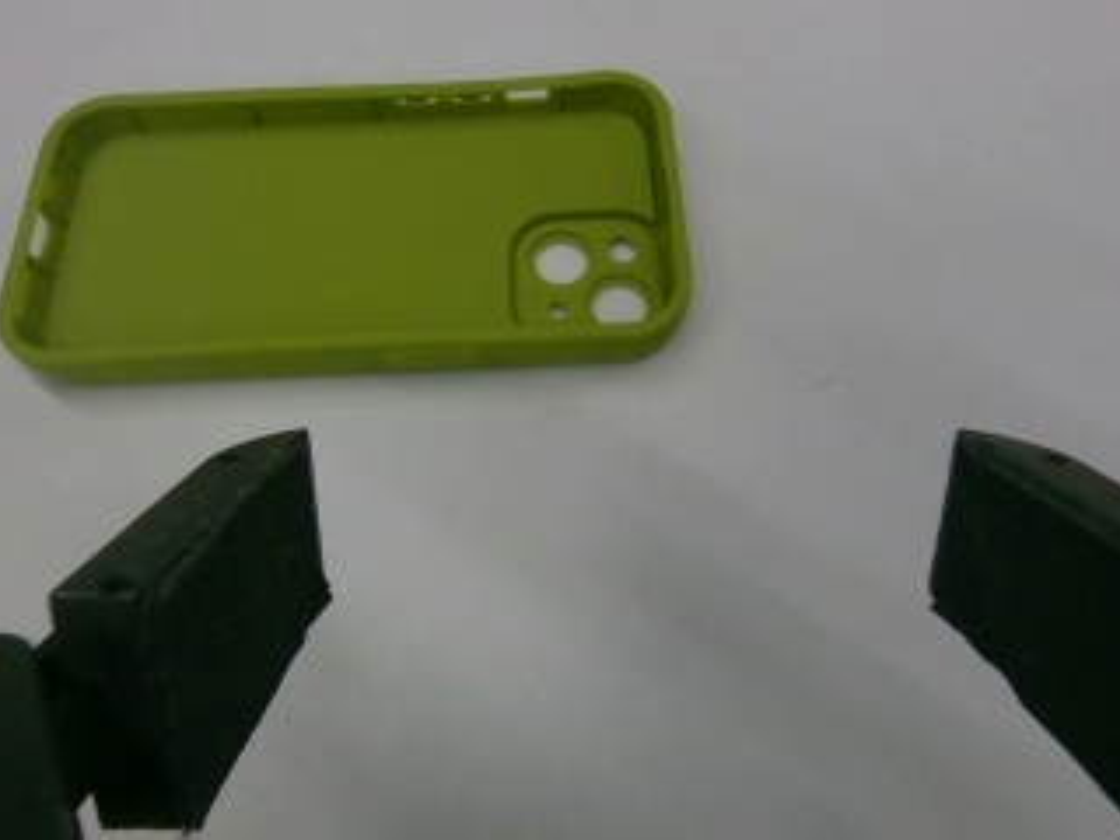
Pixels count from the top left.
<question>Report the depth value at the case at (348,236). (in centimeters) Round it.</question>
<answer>It's roughly 18 centimeters from the lens.</answer>
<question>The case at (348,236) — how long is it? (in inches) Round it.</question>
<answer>Looks like 6 inches.</answer>
